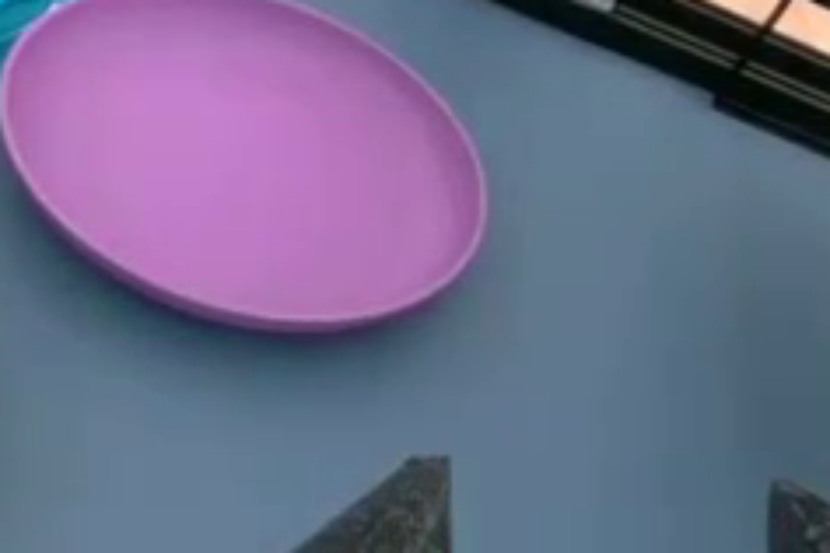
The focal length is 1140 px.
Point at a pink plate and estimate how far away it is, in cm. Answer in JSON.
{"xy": [243, 155], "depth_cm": 46.3}
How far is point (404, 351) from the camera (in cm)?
43.5
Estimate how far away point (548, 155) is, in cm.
56.0
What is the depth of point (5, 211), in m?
0.404
